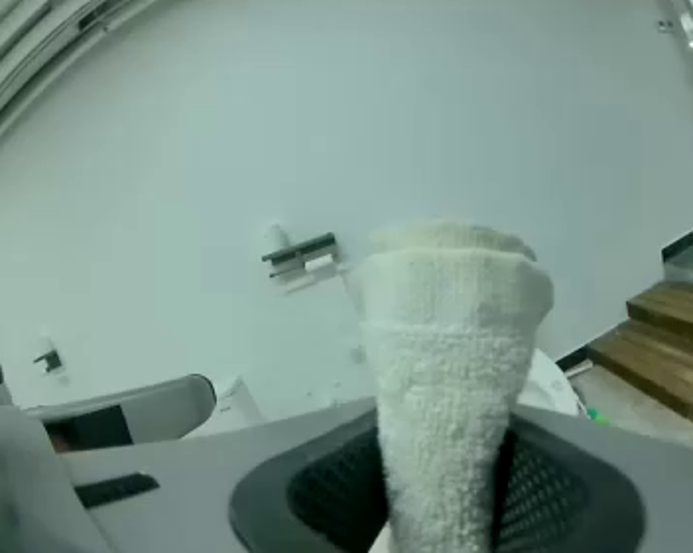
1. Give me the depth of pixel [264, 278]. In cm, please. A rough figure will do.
131
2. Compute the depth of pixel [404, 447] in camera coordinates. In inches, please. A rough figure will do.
3
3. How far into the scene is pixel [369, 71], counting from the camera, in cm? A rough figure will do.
114
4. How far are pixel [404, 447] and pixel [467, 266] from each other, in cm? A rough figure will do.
5
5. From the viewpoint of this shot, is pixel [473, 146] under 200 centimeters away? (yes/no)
Yes.
